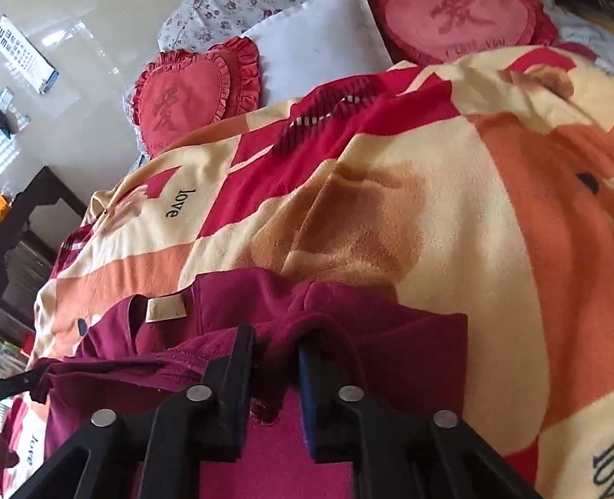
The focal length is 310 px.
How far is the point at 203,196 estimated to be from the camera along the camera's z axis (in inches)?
14.08

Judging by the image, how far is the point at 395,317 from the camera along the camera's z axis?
13.7 centimetres

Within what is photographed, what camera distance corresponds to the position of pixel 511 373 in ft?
0.417

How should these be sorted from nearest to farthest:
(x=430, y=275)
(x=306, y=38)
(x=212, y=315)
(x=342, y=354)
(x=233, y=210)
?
(x=342, y=354)
(x=430, y=275)
(x=212, y=315)
(x=233, y=210)
(x=306, y=38)

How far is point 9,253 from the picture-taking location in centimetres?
153.1

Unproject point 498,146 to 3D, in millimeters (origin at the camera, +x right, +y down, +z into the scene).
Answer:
(141, -74, 186)

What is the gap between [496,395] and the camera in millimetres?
125

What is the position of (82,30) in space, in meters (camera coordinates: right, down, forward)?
(-0.891, -0.922, 0.781)

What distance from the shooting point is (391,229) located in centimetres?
18.6

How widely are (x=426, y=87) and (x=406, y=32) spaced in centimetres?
40.6

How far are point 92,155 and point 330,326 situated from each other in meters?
1.693

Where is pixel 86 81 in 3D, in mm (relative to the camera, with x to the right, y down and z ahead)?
(-950, -761, 963)

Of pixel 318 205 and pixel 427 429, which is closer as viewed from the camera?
pixel 427 429

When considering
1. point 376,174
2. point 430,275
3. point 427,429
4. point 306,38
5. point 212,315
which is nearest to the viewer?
point 427,429

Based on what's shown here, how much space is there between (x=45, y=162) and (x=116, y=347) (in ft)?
5.752

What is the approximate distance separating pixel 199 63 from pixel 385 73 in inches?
18.58

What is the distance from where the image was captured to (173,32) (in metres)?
0.656

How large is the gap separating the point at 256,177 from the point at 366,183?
0.438ft

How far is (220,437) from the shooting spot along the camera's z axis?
0.065 m

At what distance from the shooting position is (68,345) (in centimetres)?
33.1

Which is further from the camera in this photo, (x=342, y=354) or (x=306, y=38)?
(x=306, y=38)

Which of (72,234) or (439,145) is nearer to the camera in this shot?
(439,145)

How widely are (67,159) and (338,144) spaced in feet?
5.605
